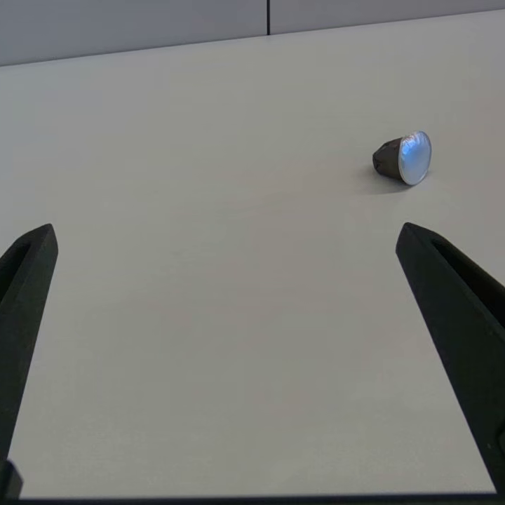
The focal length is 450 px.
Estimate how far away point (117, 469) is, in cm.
18.5
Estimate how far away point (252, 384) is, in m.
0.207
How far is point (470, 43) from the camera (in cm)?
48.6
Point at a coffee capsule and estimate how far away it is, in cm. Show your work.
Pixel: (406, 158)
Edge pixels: (396, 139), (413, 185)
Apparent span = sqrt((413 - 396)**2 + (185 - 139)**2) = 49 px
Actual span ~ 3.4 cm
Distance from the camera = focal length * actual span / apparent span = 450 * 3.4 / 49 = 31.2 cm
